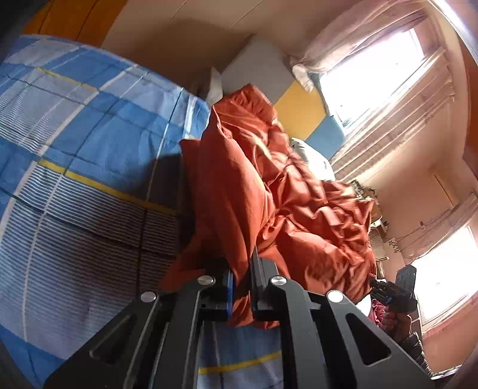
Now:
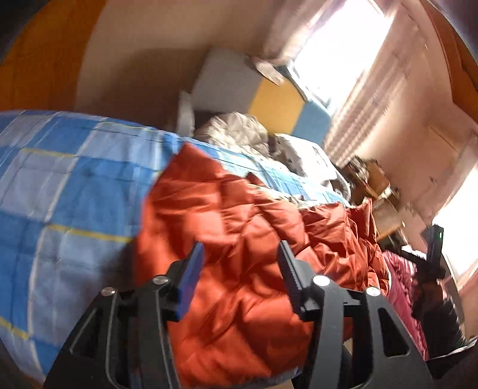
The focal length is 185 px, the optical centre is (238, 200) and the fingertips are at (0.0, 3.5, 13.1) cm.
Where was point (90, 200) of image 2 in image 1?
[103, 143]
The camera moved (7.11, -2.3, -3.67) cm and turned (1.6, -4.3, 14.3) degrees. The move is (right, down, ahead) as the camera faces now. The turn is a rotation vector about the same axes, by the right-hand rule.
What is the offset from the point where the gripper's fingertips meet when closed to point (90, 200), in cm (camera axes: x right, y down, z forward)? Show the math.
Match in image 1: (103, 143)
Lens distortion: too large to triangulate
Estimated depth ≈ 20.9 cm
Right of the camera ≈ -22.1 cm
Down from the camera ≈ 0.0 cm
Offset = (right, down, depth) - fingertips = (-22.1, 0.0, 20.9) - (0.0, 3.5, 13.1) = (-22.1, -3.5, 7.8) cm
If I closed now, would that point be between the fingertips? no
